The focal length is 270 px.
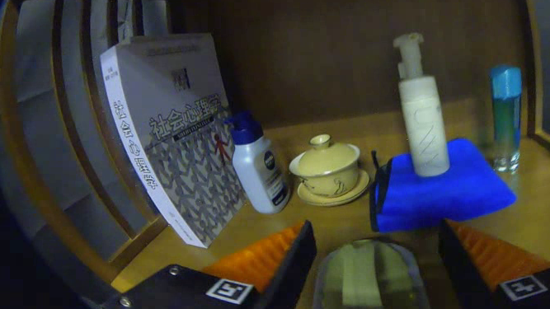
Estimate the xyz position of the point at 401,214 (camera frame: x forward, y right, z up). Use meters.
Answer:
(0.225, 0.111, -0.068)

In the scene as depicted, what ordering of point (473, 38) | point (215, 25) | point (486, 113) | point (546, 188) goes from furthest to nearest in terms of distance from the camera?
point (215, 25) → point (486, 113) → point (473, 38) → point (546, 188)

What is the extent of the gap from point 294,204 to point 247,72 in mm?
221

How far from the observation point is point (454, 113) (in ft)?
0.988

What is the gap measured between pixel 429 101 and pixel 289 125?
20.9 centimetres

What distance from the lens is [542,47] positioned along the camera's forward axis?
18.1 cm

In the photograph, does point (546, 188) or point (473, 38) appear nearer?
point (546, 188)

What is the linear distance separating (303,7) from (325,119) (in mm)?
181

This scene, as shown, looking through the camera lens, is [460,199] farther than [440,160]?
No

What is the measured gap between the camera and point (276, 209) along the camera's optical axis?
1.035ft

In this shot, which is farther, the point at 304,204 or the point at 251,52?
the point at 251,52

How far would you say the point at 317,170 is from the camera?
0.894 feet

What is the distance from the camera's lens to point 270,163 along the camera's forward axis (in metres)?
0.310

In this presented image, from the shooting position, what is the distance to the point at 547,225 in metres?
0.136

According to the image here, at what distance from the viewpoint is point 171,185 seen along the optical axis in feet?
0.854

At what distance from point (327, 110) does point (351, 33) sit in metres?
0.126

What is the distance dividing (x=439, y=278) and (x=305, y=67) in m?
0.323

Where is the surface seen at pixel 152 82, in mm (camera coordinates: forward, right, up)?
(243, -129, 71)

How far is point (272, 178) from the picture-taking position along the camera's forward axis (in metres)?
0.309

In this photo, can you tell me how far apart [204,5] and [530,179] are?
53.0cm

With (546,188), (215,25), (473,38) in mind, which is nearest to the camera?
(546,188)

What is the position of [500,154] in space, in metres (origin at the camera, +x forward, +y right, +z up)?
(0.228, 0.250, -0.011)

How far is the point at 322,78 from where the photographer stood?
0.347 metres
